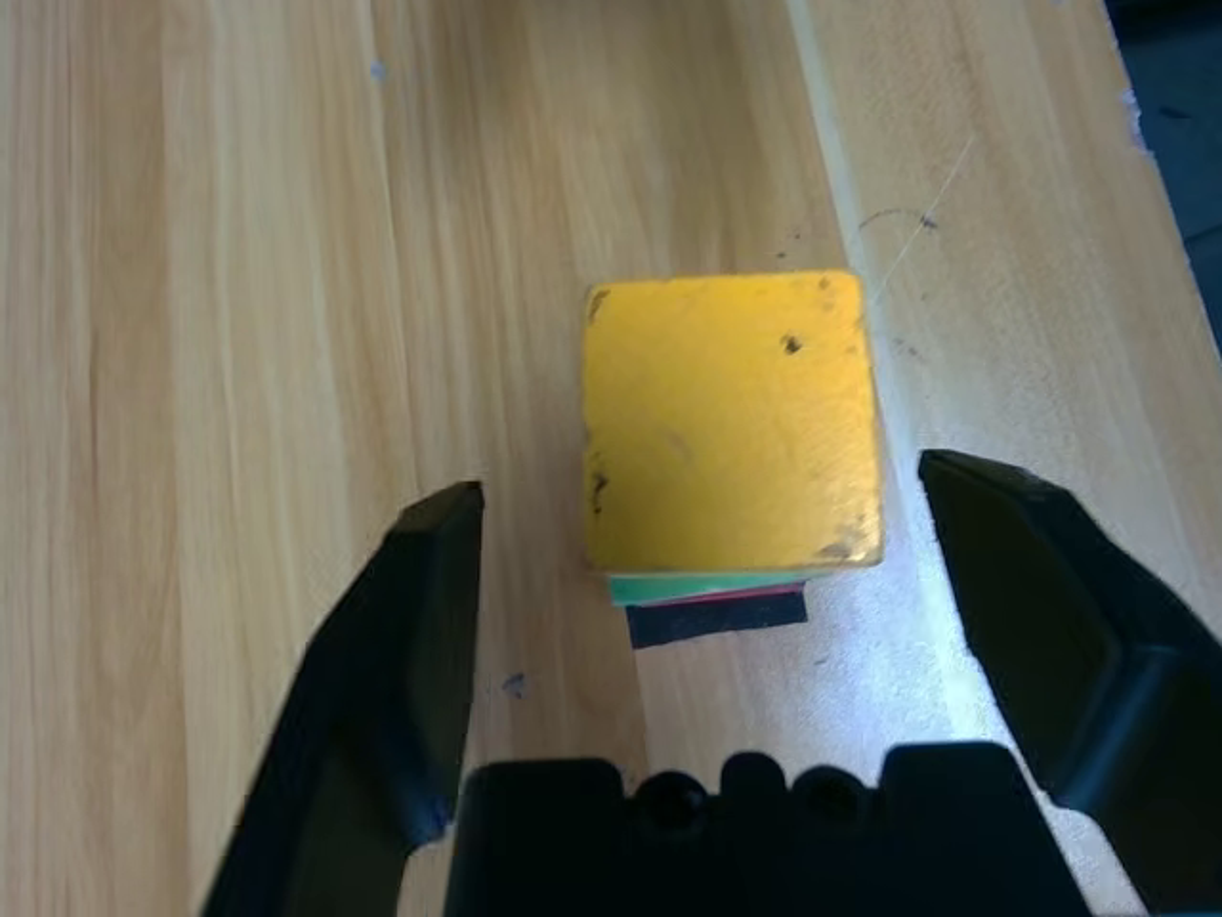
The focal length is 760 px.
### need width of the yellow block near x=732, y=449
4.3 centimeters

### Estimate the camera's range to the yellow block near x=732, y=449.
11.3 centimeters

